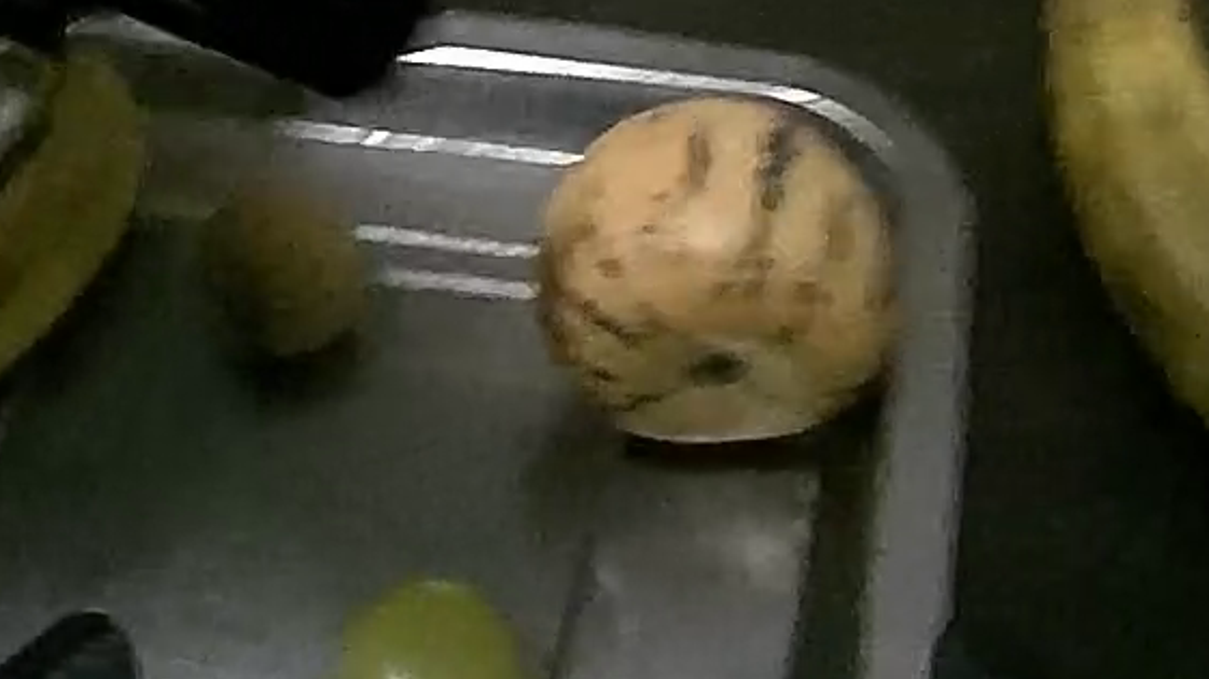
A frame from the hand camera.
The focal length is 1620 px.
- If the speckled pale round fruit at pixel (716, 274) were nudged slightly to the right from the camera's view, would the speckled pale round fruit at pixel (716, 274) and the small brown fruit at pixel (285, 268) end up further apart or closer together?
- further apart
- Which of the green grape at pixel (442, 677) or the speckled pale round fruit at pixel (716, 274) would leave less free room in a box after being packed?
- the speckled pale round fruit
- Along a one-metre shelf, which could you line up fewer of, end to end: the green grape at pixel (442, 677) or the speckled pale round fruit at pixel (716, 274)?
- the speckled pale round fruit
- If the arm picks up the green grape at pixel (442, 677) and sets it down on the speckled pale round fruit at pixel (716, 274), is its sideways motion in the image leftward?
- no
- With the gripper at the image centre, which of its sides is less likely to bump the small brown fruit at pixel (285, 268), right or left?
- right
